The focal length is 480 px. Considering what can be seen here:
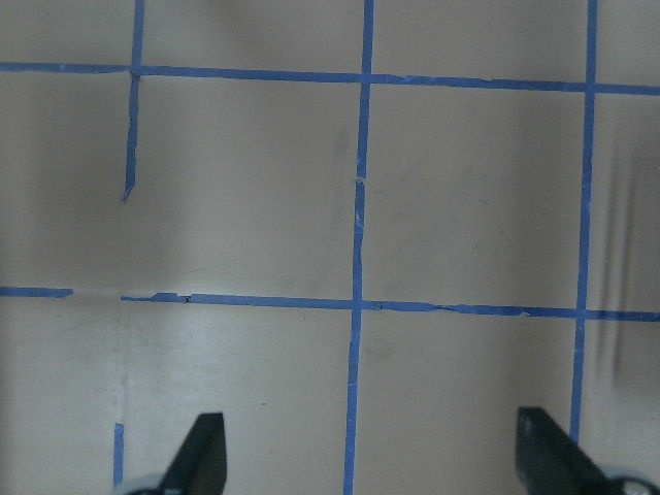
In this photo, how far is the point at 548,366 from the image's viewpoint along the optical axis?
508 mm

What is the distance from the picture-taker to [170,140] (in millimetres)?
505

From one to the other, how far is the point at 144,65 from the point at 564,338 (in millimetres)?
529

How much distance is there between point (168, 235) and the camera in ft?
1.663

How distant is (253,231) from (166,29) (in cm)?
23.1

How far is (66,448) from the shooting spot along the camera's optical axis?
511mm

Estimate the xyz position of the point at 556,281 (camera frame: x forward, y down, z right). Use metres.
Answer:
(0.507, 0.035, 0.237)

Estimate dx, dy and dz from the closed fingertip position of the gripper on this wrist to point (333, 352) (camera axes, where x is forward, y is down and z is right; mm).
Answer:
(348, 53, -10)

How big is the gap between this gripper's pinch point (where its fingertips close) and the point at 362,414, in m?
0.370

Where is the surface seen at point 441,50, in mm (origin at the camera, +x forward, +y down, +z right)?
(503, -207, 115)

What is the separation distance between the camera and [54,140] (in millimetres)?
506

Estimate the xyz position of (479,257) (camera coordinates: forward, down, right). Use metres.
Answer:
(0.506, 0.010, 0.155)

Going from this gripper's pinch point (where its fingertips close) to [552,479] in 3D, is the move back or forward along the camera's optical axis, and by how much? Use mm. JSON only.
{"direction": "back", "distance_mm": 39}

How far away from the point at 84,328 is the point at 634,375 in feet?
1.928

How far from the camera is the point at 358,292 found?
507 millimetres

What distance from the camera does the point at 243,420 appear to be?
510 mm

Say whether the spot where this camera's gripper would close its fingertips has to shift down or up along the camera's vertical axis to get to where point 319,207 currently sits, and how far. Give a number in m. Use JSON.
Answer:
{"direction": "up", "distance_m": 0.100}

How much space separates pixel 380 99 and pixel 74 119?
323 mm

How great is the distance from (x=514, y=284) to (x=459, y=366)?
105mm

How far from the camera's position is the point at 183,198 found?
0.506 meters

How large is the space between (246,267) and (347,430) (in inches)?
7.99

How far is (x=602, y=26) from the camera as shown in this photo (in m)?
0.502
